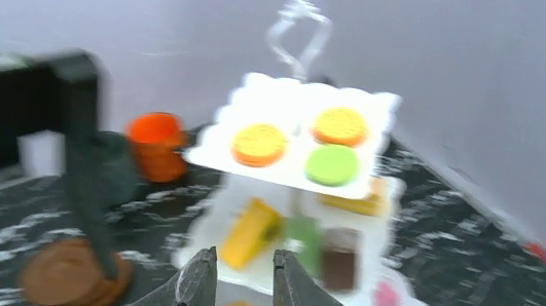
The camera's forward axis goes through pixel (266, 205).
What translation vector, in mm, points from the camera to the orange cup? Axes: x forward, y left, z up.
743, 180, 115
